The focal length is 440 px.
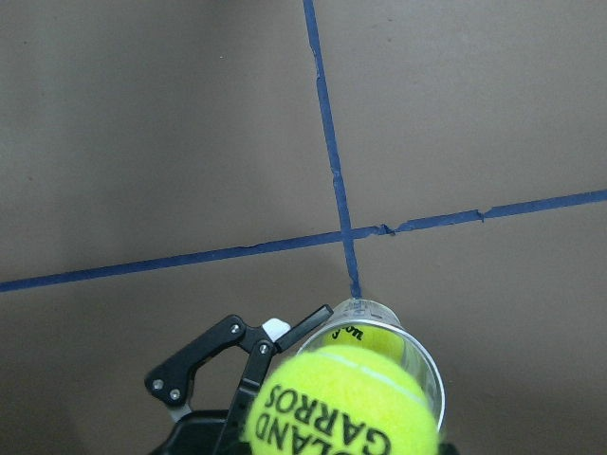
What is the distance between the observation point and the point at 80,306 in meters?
0.446

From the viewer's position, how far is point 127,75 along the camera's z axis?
0.462 m

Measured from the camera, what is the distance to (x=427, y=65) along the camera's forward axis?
16.95 inches

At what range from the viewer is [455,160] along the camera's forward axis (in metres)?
0.419

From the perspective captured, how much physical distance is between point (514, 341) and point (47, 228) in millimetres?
474

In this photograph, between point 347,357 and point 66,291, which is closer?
point 347,357

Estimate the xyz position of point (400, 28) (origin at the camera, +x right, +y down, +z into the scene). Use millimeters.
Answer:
(96, -196, 436)

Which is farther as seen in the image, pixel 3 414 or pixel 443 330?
pixel 3 414

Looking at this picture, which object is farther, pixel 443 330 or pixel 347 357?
pixel 443 330

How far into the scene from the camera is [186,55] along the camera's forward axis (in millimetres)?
457

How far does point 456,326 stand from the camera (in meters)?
0.406

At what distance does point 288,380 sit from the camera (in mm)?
155

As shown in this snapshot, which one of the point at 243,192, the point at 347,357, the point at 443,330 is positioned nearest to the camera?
the point at 347,357

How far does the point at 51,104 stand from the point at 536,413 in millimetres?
569

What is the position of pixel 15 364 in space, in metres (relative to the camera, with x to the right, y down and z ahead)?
(-0.297, 0.142, 0.448)

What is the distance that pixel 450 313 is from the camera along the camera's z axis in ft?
1.338

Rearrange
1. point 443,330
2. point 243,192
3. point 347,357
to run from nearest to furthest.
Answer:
point 347,357 → point 443,330 → point 243,192

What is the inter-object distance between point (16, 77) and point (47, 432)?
0.376 m

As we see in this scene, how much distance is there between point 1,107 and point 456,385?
0.548 m

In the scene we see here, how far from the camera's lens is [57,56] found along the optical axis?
1.550 ft

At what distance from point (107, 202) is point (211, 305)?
0.153 meters

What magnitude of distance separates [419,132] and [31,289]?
0.425 metres

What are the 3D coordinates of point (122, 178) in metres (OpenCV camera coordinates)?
(-0.188, -0.049, 0.453)
